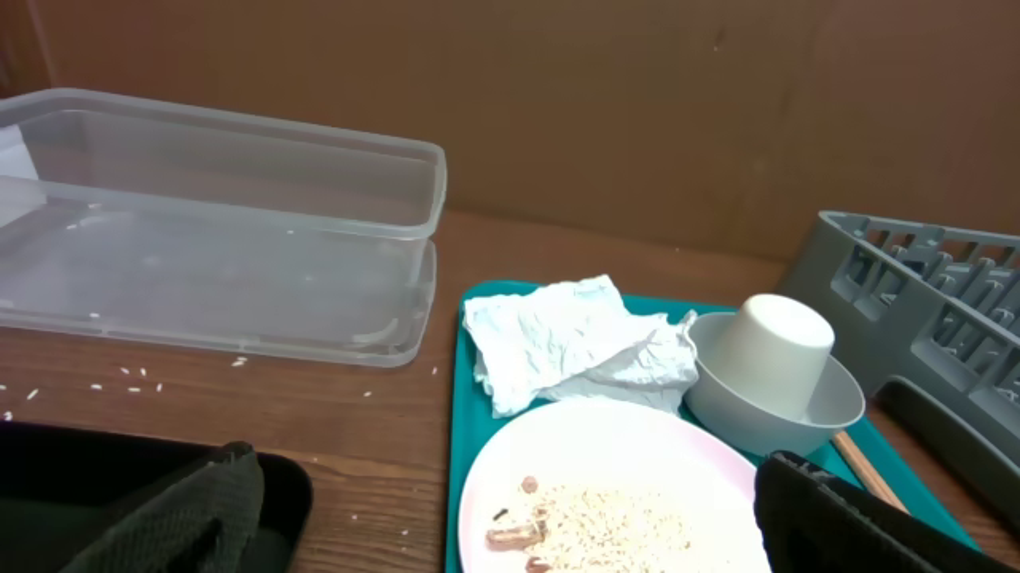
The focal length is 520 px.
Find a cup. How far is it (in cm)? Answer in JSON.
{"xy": [767, 357], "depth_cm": 32.3}
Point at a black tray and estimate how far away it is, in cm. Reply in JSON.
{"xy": [72, 470], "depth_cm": 22.6}
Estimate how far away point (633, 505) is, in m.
0.285
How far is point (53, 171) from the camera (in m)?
0.402
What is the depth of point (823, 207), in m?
0.621
